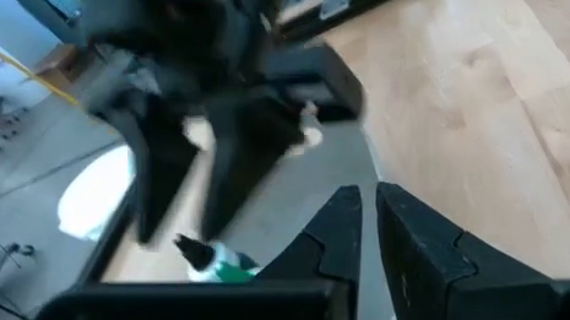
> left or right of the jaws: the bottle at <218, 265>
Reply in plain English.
In the photo, the bottle at <218, 265> is found to the left of the gripper.
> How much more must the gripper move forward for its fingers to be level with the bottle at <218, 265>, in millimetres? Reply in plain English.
Ignoring sideways offset, the bottle at <218, 265> is ahead of the fingertips along the approach axis by 65 mm.
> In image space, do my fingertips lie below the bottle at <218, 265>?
No.
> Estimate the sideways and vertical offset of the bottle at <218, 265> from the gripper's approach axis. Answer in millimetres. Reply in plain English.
In the tool frame, pointing the fingers straight at the bottle at <218, 265> calls for a shift of 64 mm to the left and 78 mm down.
